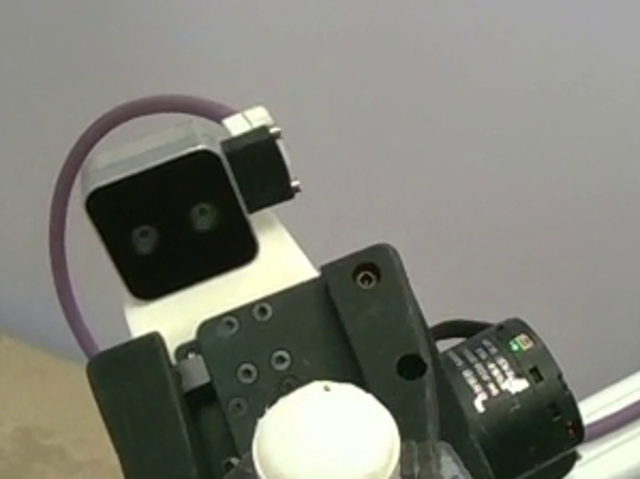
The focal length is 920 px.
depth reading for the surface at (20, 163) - 34 inches
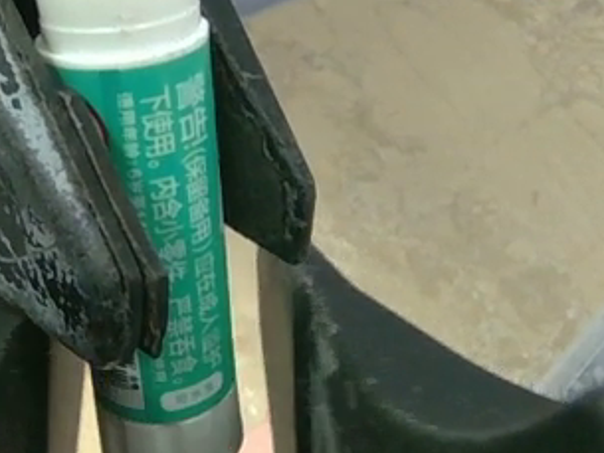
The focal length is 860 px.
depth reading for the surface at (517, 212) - 24 inches
